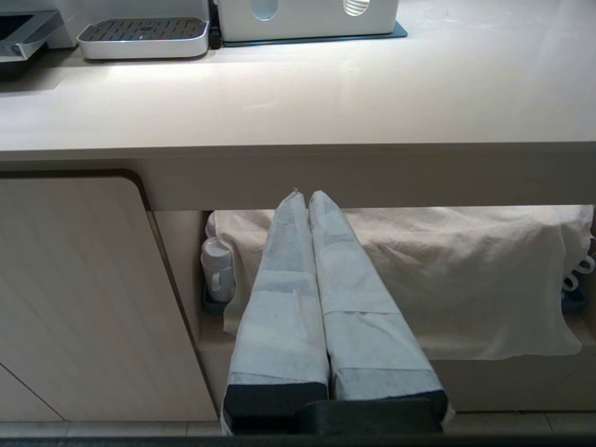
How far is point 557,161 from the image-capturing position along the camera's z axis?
0.478 meters

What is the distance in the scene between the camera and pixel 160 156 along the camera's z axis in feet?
1.453

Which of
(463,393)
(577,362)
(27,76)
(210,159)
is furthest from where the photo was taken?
(463,393)

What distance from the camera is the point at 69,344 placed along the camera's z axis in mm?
731

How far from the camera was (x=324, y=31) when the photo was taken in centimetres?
63.8

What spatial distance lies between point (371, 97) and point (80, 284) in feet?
1.650

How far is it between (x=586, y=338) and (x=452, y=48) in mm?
640

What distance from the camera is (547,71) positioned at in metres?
0.578

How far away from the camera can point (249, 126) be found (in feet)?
1.529

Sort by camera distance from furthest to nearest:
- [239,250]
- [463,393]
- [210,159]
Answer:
1. [463,393]
2. [239,250]
3. [210,159]

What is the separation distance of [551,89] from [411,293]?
0.413 meters

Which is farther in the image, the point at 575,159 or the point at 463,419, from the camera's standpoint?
the point at 463,419

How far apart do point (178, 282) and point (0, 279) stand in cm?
26.7

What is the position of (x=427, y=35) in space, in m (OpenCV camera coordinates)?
(0.206, -0.301, 0.664)

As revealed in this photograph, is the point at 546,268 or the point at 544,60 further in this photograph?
the point at 546,268

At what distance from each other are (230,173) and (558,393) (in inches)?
39.73

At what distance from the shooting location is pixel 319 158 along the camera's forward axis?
1.497 ft

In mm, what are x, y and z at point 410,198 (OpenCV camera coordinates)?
(138, -31, 510)

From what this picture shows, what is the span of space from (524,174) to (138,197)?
45.6cm

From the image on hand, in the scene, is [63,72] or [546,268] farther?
[546,268]

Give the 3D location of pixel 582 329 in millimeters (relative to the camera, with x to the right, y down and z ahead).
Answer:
(572, 216, 851)

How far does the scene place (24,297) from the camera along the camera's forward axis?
2.044ft

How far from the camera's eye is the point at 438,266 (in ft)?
2.546
